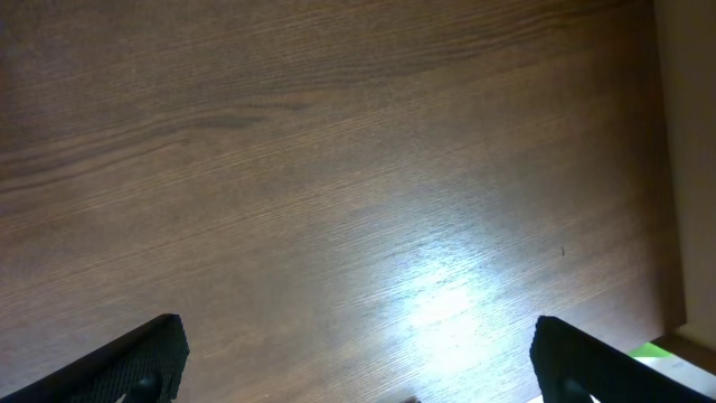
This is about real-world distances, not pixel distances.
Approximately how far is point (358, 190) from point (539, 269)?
0.736ft

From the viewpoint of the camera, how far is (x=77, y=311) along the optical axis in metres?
0.291

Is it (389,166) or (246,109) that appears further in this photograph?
(389,166)

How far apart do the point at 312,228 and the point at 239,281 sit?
0.256ft

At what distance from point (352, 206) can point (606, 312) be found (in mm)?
342

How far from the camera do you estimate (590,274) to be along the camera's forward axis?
0.413 meters

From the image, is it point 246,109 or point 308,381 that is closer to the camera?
point 246,109

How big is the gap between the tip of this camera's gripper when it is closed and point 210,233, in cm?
24.4

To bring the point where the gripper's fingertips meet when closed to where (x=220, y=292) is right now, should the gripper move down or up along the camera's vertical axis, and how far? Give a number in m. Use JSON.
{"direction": "down", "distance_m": 0.046}

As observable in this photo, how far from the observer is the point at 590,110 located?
381 millimetres

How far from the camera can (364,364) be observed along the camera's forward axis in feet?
1.175

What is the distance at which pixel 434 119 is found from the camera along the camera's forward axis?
33.9 centimetres

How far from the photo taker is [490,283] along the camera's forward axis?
0.380m

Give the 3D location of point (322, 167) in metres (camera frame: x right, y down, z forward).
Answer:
(-0.028, -0.029, 0.320)

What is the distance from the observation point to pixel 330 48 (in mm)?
308

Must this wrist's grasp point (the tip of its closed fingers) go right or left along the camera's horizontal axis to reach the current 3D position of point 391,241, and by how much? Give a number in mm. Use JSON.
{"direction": "right", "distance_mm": 35}

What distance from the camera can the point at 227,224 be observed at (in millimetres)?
308

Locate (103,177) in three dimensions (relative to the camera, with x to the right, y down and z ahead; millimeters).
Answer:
(-196, -18, 281)

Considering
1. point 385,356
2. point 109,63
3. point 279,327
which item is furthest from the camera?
point 385,356

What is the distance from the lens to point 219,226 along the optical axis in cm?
30.7

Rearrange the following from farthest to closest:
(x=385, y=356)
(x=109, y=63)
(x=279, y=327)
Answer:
(x=385, y=356) → (x=279, y=327) → (x=109, y=63)

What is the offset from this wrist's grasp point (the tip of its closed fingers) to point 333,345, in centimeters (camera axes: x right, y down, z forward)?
(-2.0, 10.4, 25.3)

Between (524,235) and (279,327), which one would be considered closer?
(279,327)

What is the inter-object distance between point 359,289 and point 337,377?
9.2 centimetres

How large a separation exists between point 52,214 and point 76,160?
0.046m

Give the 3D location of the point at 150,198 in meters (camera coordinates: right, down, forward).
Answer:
(-0.165, -0.001, 0.291)

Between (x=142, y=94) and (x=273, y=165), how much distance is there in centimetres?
11.3
